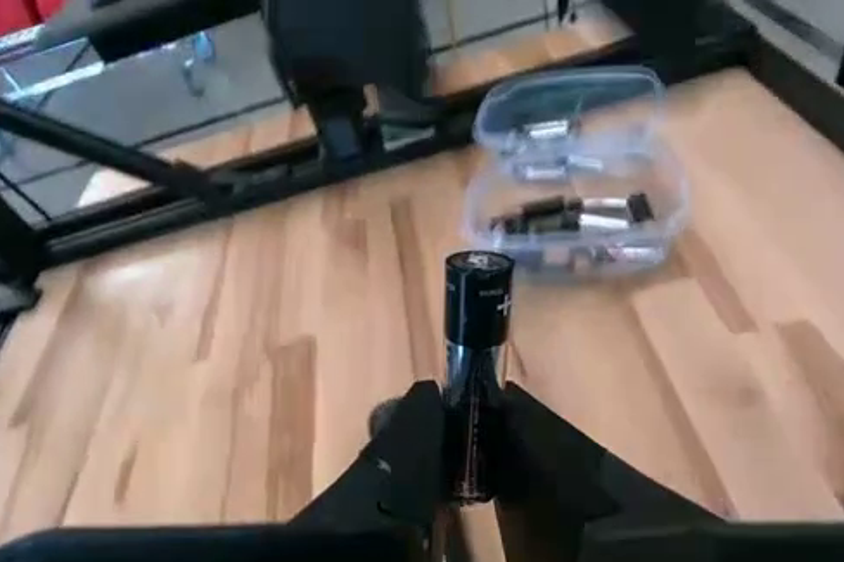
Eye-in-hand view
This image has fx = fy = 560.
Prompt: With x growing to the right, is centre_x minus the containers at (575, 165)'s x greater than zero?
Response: no

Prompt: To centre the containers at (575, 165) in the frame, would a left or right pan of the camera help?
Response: right

